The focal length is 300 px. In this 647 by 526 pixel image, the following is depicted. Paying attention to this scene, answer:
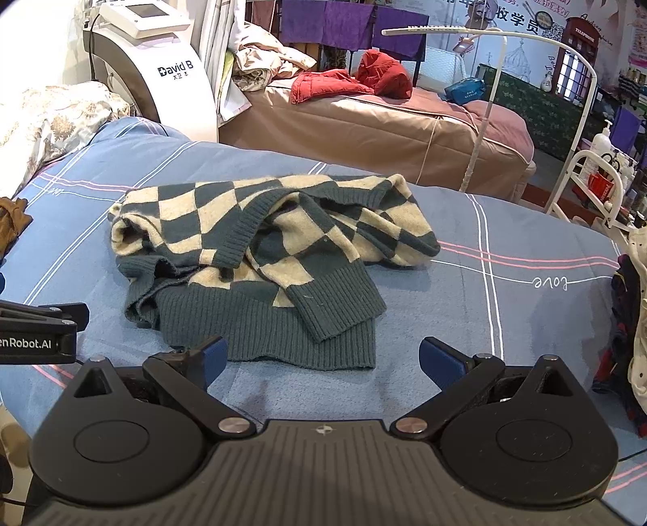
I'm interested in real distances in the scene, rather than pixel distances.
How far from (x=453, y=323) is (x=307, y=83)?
1.125 m

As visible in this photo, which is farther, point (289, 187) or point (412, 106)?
point (412, 106)

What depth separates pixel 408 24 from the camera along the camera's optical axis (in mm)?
1416

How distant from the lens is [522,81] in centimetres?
227.0

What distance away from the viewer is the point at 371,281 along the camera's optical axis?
1.123 ft

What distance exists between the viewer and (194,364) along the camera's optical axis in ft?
0.313

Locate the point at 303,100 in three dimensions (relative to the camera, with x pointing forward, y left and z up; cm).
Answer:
(107.5, 8.2, 65.3)

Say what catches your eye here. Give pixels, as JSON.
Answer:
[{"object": "red garment", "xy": [358, 83]}]

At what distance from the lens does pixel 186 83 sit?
34.02 inches

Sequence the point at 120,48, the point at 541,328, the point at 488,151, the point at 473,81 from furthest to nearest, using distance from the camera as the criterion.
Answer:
the point at 473,81, the point at 488,151, the point at 120,48, the point at 541,328

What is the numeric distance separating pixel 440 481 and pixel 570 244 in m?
0.548

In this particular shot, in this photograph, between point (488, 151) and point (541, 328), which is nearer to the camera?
point (541, 328)

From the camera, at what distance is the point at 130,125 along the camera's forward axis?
647 millimetres

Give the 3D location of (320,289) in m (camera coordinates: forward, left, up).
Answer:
(0.326, 0.004, -0.026)

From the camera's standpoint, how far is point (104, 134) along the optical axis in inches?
24.04

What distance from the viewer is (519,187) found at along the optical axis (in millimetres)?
1221

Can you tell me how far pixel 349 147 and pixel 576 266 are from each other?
0.950 metres

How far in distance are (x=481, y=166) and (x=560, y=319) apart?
87.3 cm
